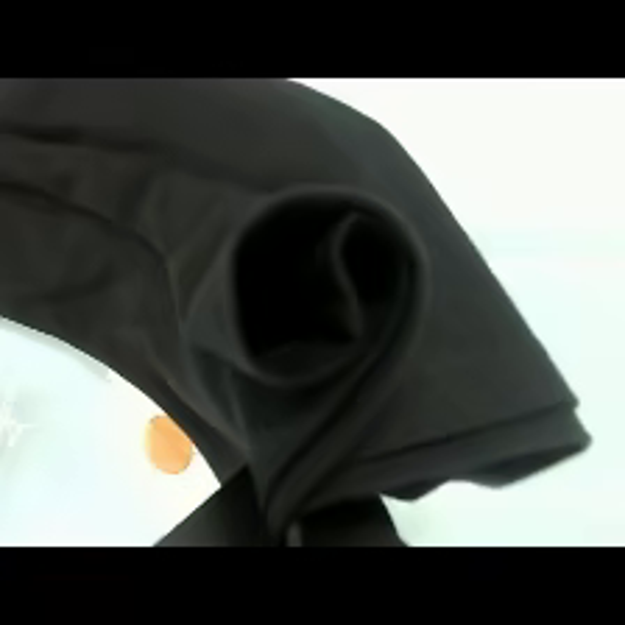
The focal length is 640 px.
| less depth (the point at x=511, y=132 vs the point at x=126, y=403) | the point at x=511, y=132 |
| direct distance the point at x=511, y=132–the point at x=126, y=403 | 284 millimeters |
| the point at x=548, y=219 depth | 306 millimeters |
| distance from the point at x=447, y=174 to the point at x=590, y=241 | 75 millimeters |
